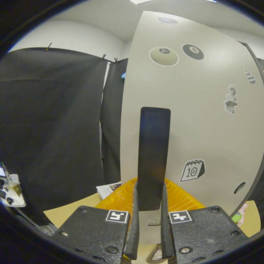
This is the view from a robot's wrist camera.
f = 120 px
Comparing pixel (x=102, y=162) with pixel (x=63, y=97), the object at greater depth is pixel (x=102, y=162).
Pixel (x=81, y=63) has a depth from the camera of 852 mm.
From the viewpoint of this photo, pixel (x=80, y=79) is 899 mm away.
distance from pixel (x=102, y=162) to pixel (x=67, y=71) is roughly 1051 mm
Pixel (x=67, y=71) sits 788 mm from the camera.
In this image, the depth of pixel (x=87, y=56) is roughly 864 mm.
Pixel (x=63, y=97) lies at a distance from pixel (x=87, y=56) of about 536 mm.
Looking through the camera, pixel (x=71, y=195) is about 893 mm away.
